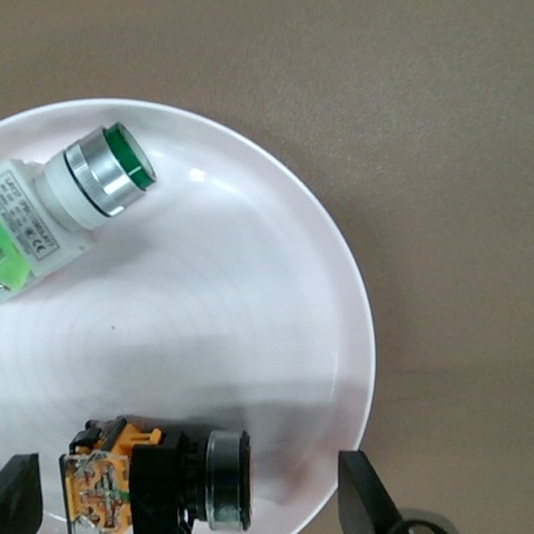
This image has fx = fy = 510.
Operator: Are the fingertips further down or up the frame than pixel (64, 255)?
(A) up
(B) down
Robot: (B) down
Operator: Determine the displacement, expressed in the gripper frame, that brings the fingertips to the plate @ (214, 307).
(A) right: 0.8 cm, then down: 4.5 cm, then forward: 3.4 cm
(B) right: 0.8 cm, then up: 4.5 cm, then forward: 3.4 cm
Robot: (B) right: 0.8 cm, then up: 4.5 cm, then forward: 3.4 cm
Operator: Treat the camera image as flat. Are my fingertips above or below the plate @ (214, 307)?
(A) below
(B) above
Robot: (A) below
